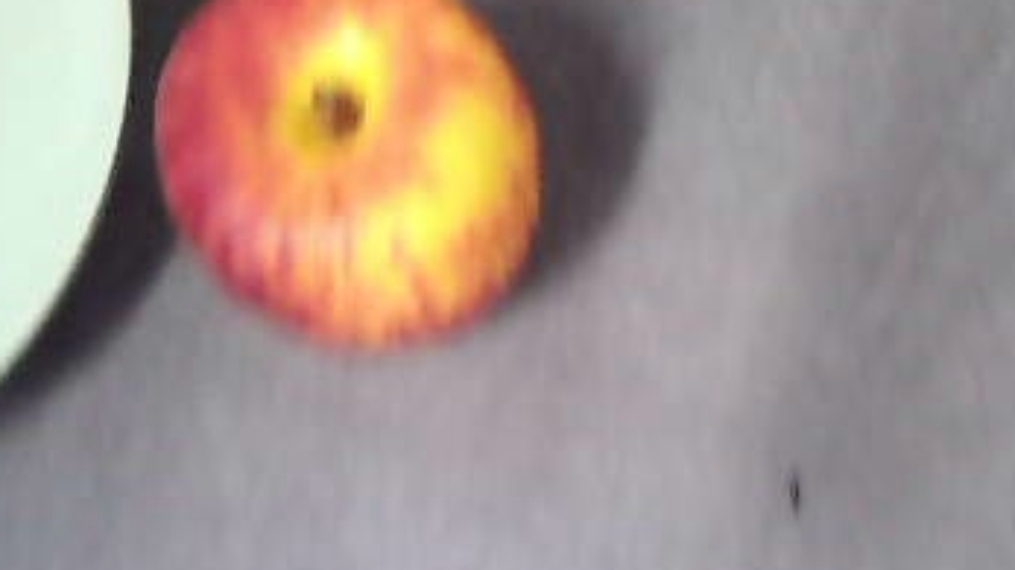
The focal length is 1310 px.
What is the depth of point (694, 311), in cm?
28.6
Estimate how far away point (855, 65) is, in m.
0.288
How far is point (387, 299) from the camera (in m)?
0.243
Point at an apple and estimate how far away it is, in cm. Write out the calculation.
Pixel: (349, 162)
Edge pixels: (196, 244), (505, 59)
Apparent size = √((505 - 196)² + (244 - 59)²) = 360 px
Actual size ≈ 6.6 cm
Distance = focal length × actual size / apparent size = 1310 × 6.6 / 360 = 24.0 cm
